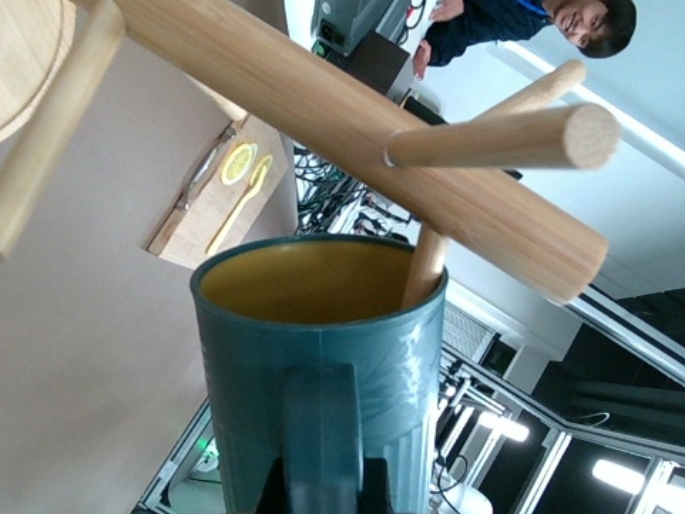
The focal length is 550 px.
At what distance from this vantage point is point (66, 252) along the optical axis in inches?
19.61

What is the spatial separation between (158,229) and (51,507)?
59.9 cm

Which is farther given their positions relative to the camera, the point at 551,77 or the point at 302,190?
the point at 302,190

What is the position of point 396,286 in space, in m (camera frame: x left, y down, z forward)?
(-0.018, 0.010, 0.183)

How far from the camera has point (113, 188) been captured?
0.511 m

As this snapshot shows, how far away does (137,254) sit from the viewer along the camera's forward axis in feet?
2.129

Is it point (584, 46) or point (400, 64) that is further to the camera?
point (584, 46)

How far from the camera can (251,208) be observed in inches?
36.67

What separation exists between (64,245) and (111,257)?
10.0 centimetres

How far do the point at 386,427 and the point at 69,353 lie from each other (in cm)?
58.5

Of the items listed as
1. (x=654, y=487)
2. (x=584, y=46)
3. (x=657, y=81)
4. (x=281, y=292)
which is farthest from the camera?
(x=657, y=81)

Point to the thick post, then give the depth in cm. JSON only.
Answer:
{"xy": [288, 83], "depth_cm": 15.2}

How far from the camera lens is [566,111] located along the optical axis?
0.093 m

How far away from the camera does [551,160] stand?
97 millimetres

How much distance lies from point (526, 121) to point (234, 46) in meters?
0.087

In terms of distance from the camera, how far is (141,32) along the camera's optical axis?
0.520ft

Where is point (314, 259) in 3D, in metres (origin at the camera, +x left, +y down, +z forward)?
(0.009, 0.001, 0.182)

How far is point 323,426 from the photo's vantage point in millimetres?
118
